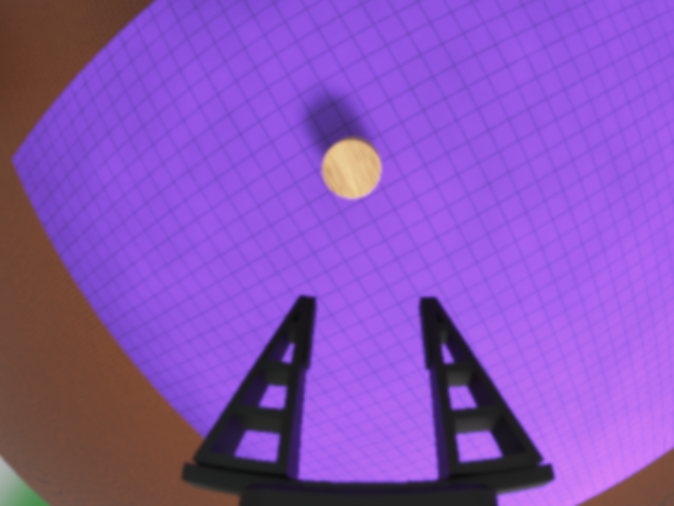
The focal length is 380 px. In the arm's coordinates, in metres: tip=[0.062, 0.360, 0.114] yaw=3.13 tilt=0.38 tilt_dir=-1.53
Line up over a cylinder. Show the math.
Cylinder: pixel (351, 167)
Where the gripper would land: (372, 211)
Gap right in the picture: about -0.012 m
Gap up in the picture: about 0.034 m
Picture right, in the arm's axes = (cos(yaw), sin(yaw)) = (cos(3.13), sin(3.13)) = (-1.000, 0.012)
Picture up, in the arm's axes = (-sin(yaw), cos(yaw)) = (-0.012, -1.000)
Move = gap right * picture right + gap up * picture up = -0.012 * (-1.000, 0.012) + 0.034 * (-0.012, -1.000) = (0.012, -0.034) m
Target = tip + move = (0.062, 0.360) + (0.012, -0.034) = (0.074, 0.326) m
Distance to move = sqrt(0.012^2 + (-0.034)^2) = 0.036 m
Lined up already (within 0.02 m)? 0.036 >= 0.02, so no
